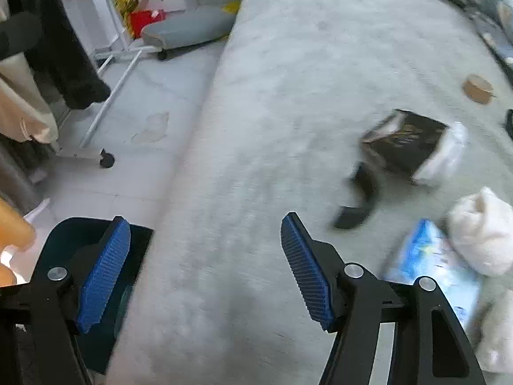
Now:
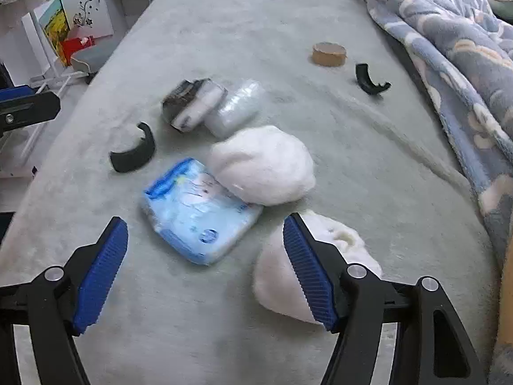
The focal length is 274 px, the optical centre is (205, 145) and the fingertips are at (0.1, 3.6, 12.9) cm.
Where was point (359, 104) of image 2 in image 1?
out of view
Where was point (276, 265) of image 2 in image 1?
[508, 337]
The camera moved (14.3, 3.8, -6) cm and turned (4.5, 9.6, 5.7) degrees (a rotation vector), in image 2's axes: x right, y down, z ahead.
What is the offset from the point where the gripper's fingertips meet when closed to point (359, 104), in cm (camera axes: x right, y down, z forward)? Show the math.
Match in image 1: out of view, so can't triangulate
Depth ≈ 25.0 cm
Right of the camera ≈ 16.0 cm
Down from the camera ≈ -4.2 cm
From the fingertips = (right, down, depth) - fingertips = (16.0, -4.2, 25.0) - (0.1, 3.6, 12.9) = (15.9, -7.8, 12.1) cm
Is that point where the fingertips would close? no
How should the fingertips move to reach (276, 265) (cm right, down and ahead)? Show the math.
Match in image 1: (508, 337)
Lens distortion: too large to triangulate
Depth ≈ 12.5 cm
Right of the camera ≈ 3.6 cm
Down from the camera ≈ 6.0 cm
From the fingertips = (right, down, depth) - fingertips = (3.6, 6.0, 12.5) - (0.1, 3.6, 12.9) = (3.5, 2.4, -0.4) cm
Is that point where the fingertips would close? no
